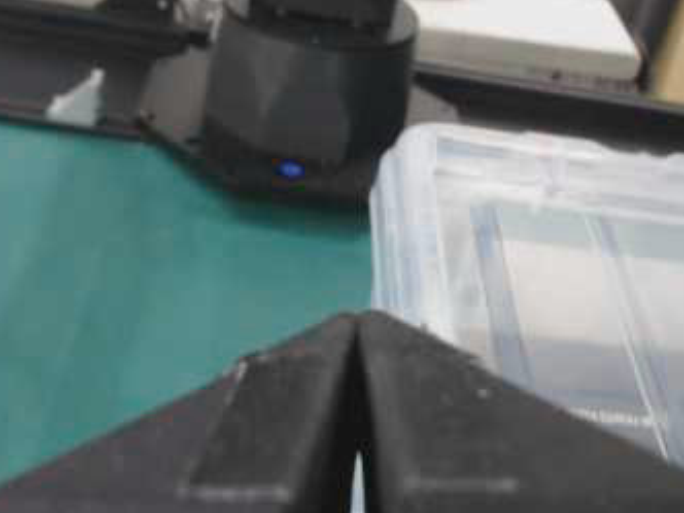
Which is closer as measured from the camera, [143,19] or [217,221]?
[217,221]

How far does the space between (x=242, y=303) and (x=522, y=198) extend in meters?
0.229

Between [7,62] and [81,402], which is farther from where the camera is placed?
[7,62]

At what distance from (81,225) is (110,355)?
0.398ft

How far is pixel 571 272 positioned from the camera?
1.681 feet

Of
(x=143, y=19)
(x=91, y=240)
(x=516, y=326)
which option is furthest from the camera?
(x=143, y=19)

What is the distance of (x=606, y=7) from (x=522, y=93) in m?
0.328

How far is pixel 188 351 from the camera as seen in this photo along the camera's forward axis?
648mm

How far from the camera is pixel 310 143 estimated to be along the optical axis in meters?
0.777

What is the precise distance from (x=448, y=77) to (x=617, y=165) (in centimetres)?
47.7

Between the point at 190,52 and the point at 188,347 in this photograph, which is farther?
the point at 190,52

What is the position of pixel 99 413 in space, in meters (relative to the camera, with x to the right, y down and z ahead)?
(-0.108, 0.070, 0.597)

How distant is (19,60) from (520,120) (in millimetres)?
354

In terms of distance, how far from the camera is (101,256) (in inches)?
27.91

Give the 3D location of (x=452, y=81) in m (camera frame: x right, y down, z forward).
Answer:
(0.079, -0.126, 0.963)

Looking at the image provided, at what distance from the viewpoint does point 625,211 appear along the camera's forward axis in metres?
0.503

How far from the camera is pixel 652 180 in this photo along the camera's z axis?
19.65 inches

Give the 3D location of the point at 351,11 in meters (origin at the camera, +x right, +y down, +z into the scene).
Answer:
(0.005, -0.135, 0.739)

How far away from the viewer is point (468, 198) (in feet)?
1.631

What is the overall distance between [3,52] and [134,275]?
294mm

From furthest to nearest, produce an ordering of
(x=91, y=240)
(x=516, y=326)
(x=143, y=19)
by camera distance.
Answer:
(x=143, y=19)
(x=91, y=240)
(x=516, y=326)

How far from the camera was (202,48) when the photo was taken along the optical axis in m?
0.956

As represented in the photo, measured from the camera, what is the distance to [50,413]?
0.592 m
